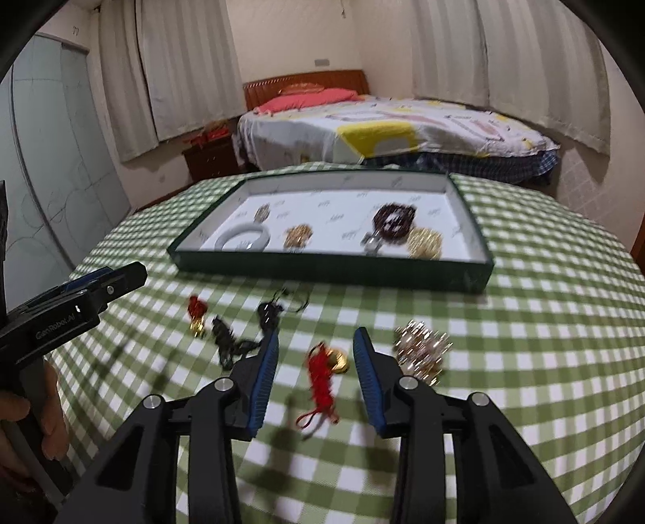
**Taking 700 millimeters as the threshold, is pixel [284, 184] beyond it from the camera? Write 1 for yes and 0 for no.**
0

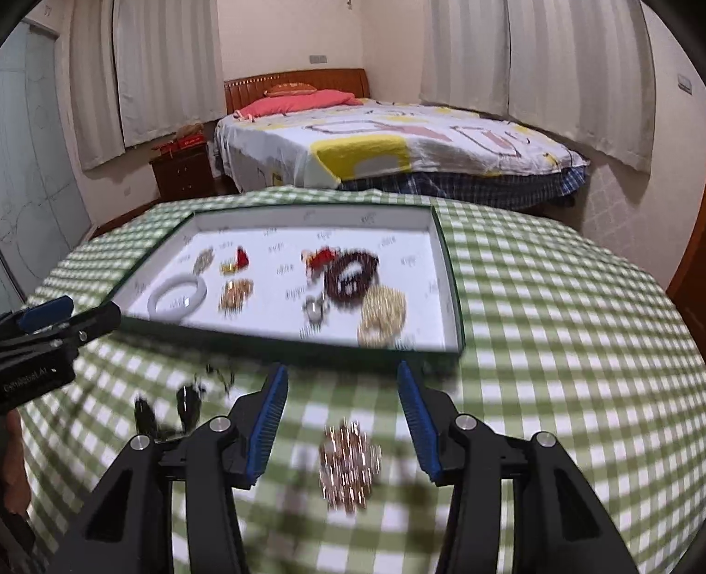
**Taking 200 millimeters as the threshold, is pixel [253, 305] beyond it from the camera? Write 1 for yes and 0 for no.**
1

